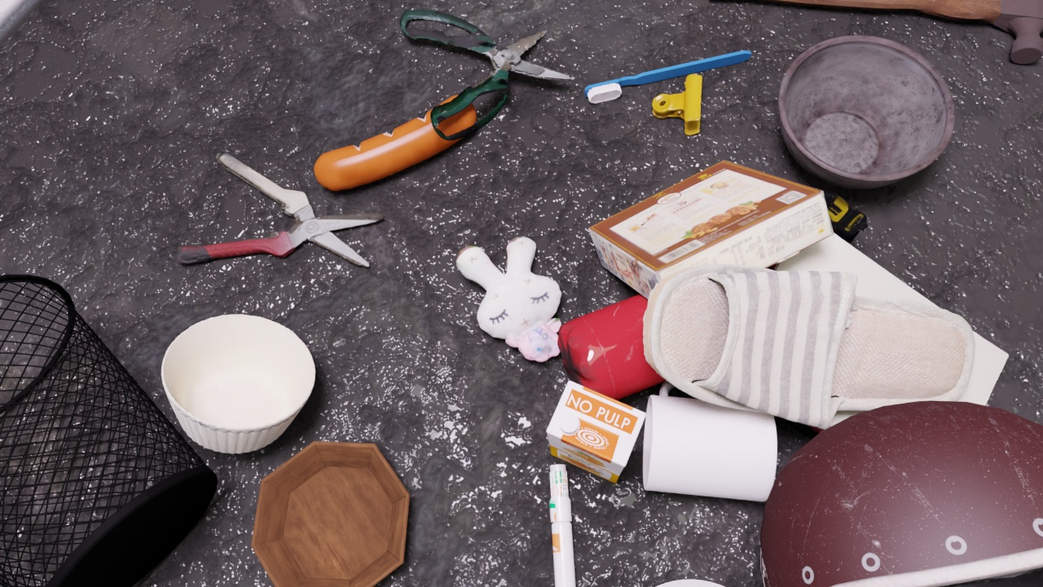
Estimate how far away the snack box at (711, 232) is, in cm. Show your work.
Opposite edges: (595, 250), (824, 193)
True size ≈ 19.3 cm
Apparent size = sqrt((824 - 595)^2 + (250 - 193)^2) = 236 px
Focal length ≈ 750 px
Distance from the camera = focal length * true size / apparent size = 750 * 19.3 / 236 = 61.3 cm
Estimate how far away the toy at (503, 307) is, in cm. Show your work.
Opposite edges: (507, 244), (549, 359)
True size ≈ 10.7 cm
Apparent size = sqrt((549 - 507)^2 + (359 - 244)^2) = 122 px
Distance from the camera = focal length * true size / apparent size = 750 * 10.7 / 122 = 65.8 cm
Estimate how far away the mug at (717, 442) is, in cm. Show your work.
Opposite edges: (642, 442), (777, 442)
True size ≈ 10.7 cm
Apparent size = 777 - 642 = 135 px
Distance from the camera = focal length * true size / apparent size = 750 * 10.7 / 135 = 59.4 cm
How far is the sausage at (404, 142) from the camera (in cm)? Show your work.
Opposite edges: (316, 179), (476, 116)
True size ≈ 16.4 cm
Apparent size = sqrt((476 - 316)^2 + (179 - 116)^2) = 172 px
Distance from the camera = focal length * true size / apparent size = 750 * 16.4 / 172 = 71.5 cm
